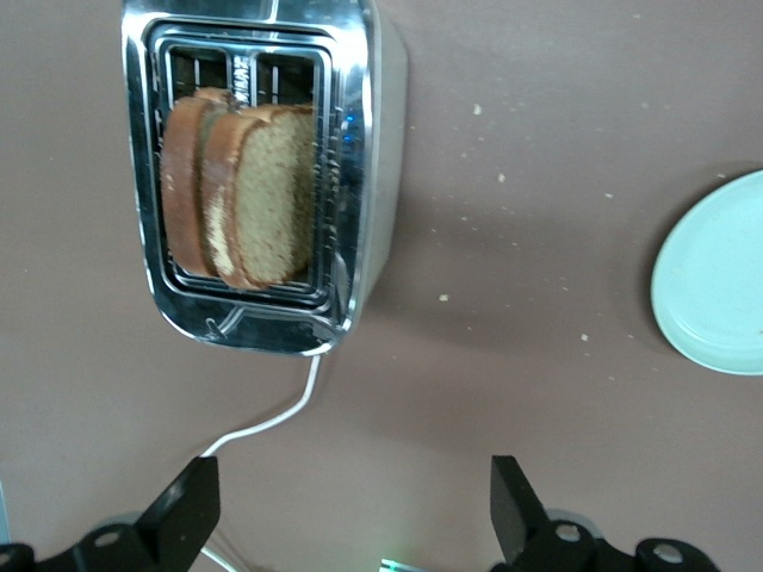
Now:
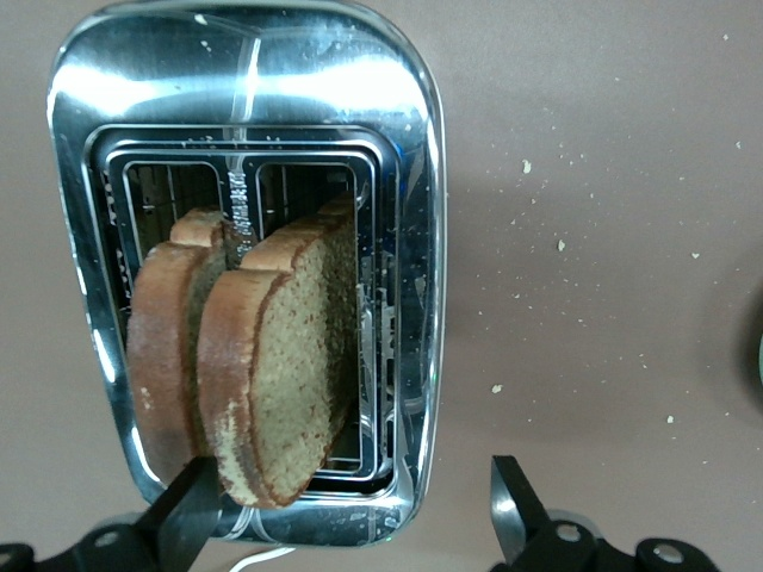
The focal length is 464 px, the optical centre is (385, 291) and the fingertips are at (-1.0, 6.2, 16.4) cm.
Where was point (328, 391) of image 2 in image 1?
[292, 231]
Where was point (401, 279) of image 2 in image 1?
[342, 141]
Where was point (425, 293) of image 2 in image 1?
[358, 152]
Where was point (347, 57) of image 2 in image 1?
out of view
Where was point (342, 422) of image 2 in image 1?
[302, 264]
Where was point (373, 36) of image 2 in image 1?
out of view
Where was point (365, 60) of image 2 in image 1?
out of view
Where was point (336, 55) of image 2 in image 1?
out of view
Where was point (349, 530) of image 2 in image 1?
[298, 337]
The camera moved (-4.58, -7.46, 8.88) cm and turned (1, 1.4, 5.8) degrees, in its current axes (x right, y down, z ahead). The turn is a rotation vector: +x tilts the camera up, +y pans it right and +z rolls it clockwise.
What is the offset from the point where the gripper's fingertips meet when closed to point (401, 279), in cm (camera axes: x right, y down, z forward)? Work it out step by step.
Match in image 1: (342, 141)
Lens distortion: small
With the camera's turn undone = (342, 141) rotated by (-1, -1.4, -5.8) degrees = (316, 155)
Shift in y = 155 - 279 = -124 px
Pixels from centre = 155 - 291 = -136 px
Depth = (focal length * move down - pixels from centre * move ahead) / shift = (464 * (-7.46) - (-136) * 8.88) / (-124) = (-3461.44 - (-1207.68)) / (-124) = -2253.76 / (-124) = 18.2 cm
Right of the camera = (x - centre x) * depth / focal length = (401 - 385) * 18.2 / 464 = 0.6 cm
Down from the camera = (y - centre y) * depth / focal length = (279 - 291) * 18.2 / 464 = -0.5 cm
Offset = (right, down, depth) - fingertips = (0.6, -0.5, 18.2) - (-1.0, 6.2, 16.4) = (1.6, -6.7, 1.8) cm
Is that point where the fingertips would close? no
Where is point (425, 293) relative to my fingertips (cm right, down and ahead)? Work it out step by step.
Match in image 1: (358, 152)
Lens distortion: small
With the camera's turn undone = (358, 152) rotated by (-1, -1.4, -5.8) degrees = (333, 164)
Shift in y = 164 - 293 = -129 px
Pixels from centre = 164 - 291 = -127 px
Depth = (focal length * move down - pixels from centre * move ahead) / shift = (464 * (-7.46) - (-127) * 8.88) / (-129) = (-3461.44 - (-1127.76)) / (-129) = -2333.68 / (-129) = 18.1 cm
Right of the camera = (x - centre x) * depth / focal length = (425 - 385) * 18.1 / 464 = 1.6 cm
Down from the camera = (y - centre y) * depth / focal length = (293 - 291) * 18.1 / 464 = 0.1 cm
Offset = (right, down, depth) - fingertips = (1.6, 0.1, 18.1) - (-1.0, 6.2, 16.4) = (2.6, -6.1, 1.7) cm
Is that point where the fingertips would close? no
